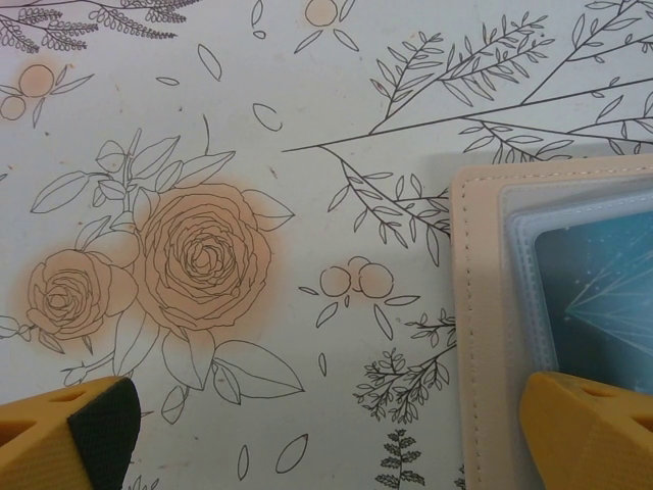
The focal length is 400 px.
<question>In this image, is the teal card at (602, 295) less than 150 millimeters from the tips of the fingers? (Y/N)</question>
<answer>Y</answer>
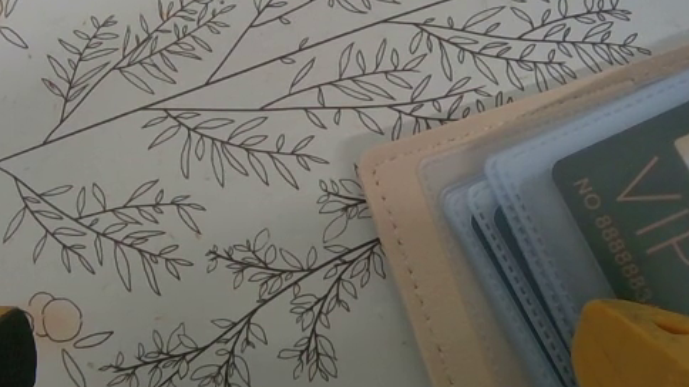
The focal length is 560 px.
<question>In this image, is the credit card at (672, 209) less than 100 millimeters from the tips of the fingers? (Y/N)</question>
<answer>Y</answer>
